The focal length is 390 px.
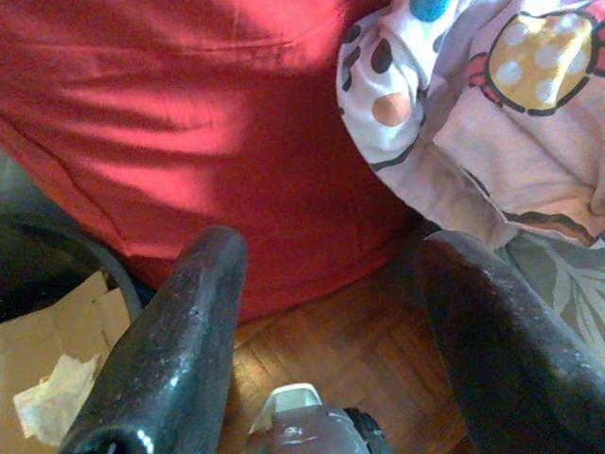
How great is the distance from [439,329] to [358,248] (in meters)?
0.409

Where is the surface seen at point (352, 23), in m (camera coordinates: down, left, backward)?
(-0.138, -0.034, -0.257)

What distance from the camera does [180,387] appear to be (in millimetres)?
56

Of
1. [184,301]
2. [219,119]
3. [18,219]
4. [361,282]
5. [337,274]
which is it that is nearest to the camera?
[184,301]

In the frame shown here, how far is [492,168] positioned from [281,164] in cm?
16.6

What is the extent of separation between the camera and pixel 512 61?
251 mm

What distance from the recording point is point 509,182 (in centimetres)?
27.8

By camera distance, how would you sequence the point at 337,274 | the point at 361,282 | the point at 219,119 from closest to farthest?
the point at 219,119 → the point at 337,274 → the point at 361,282

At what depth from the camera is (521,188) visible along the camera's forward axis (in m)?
0.276

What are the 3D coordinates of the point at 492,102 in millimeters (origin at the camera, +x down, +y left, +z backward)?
(-85, -131, -260)

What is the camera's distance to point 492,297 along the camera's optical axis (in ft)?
0.227

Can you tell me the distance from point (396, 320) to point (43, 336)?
1.599 feet

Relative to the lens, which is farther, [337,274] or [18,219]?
[337,274]

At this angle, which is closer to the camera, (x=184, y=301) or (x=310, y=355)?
(x=184, y=301)

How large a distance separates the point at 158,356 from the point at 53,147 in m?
0.269

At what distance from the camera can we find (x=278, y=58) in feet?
0.785

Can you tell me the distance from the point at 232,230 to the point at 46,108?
21.0 cm

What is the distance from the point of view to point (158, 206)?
326 millimetres

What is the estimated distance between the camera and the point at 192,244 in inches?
3.40

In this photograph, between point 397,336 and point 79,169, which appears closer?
point 79,169

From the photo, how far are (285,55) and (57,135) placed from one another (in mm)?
161

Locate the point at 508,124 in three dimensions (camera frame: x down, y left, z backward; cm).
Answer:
(-7.0, -14.1, -25.9)

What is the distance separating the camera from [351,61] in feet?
0.892
